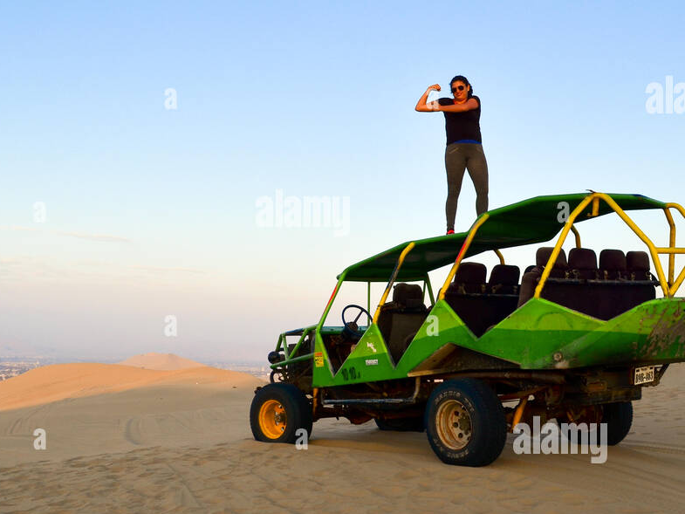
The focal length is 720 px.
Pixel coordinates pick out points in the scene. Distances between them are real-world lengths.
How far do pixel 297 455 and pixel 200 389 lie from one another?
1603 cm

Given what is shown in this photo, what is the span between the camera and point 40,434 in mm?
15499

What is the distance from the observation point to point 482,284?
877 cm

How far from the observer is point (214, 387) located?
2572 cm

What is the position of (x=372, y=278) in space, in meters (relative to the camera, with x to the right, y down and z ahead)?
(0.44, 0.33, 11.02)

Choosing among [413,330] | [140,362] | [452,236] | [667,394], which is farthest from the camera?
[140,362]

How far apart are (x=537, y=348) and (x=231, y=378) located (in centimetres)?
2329

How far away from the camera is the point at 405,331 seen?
9949 mm

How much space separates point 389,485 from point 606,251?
3.57 meters

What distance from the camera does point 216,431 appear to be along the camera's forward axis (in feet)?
50.2

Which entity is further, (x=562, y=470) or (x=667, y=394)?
(x=667, y=394)

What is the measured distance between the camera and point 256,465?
28.4ft

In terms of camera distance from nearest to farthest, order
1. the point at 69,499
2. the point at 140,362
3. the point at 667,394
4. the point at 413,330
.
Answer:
the point at 69,499 < the point at 413,330 < the point at 667,394 < the point at 140,362

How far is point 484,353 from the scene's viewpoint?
797cm

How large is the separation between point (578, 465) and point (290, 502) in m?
3.37

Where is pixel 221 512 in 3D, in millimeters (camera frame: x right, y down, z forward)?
(-1077, 2267, 6364)

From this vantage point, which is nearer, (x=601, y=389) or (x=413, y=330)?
(x=601, y=389)

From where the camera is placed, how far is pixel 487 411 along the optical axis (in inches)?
299

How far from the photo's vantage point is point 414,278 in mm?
11582

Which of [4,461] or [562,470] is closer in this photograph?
[562,470]

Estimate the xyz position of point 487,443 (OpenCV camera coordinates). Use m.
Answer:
(1.49, 1.94, 7.59)

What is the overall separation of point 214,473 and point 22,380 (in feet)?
80.9

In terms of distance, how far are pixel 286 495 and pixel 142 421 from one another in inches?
478
